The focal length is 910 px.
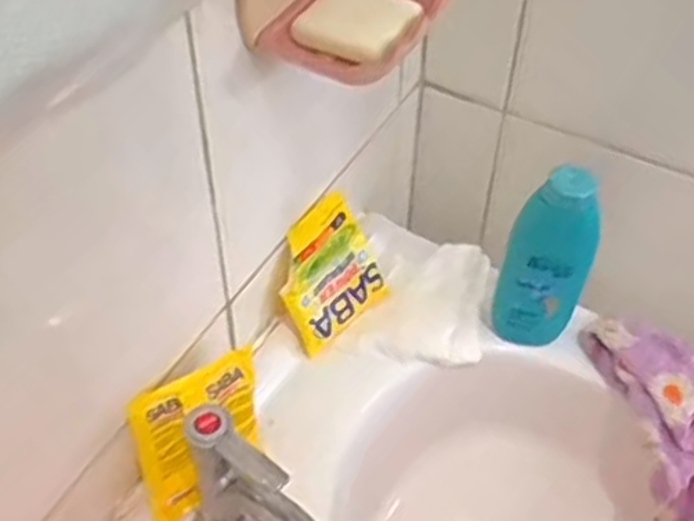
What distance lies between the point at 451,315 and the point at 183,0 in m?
0.338

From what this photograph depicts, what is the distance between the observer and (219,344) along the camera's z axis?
0.622 metres

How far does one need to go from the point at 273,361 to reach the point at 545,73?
0.310m

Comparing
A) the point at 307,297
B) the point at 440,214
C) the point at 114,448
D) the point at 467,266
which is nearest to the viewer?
the point at 114,448

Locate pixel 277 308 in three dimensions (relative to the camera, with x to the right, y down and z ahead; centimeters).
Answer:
(-5.1, 3.5, 65.6)

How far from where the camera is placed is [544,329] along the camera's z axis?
68.1cm

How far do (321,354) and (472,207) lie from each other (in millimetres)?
247

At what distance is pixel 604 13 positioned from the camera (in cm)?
67.4

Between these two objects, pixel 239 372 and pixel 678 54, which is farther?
pixel 678 54

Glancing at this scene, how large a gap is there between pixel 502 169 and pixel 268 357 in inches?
10.96

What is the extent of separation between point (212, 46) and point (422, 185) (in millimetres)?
408

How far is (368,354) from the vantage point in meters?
0.684

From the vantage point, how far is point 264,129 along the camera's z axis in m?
0.589

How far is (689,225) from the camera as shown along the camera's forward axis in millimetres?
745

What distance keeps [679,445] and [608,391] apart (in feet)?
0.219

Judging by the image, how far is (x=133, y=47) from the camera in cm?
41.2

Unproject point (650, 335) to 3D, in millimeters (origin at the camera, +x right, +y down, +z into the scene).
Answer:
(231, 57, 687)

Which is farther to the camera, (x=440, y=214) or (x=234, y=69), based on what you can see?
(x=440, y=214)

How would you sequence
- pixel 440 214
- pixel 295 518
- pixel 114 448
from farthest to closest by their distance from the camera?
pixel 440 214 → pixel 114 448 → pixel 295 518

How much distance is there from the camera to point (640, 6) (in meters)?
0.660

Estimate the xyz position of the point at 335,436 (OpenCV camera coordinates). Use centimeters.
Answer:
(-0.9, 13.5, 69.5)

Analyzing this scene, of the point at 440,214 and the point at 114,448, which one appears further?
the point at 440,214

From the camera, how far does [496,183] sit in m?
0.817
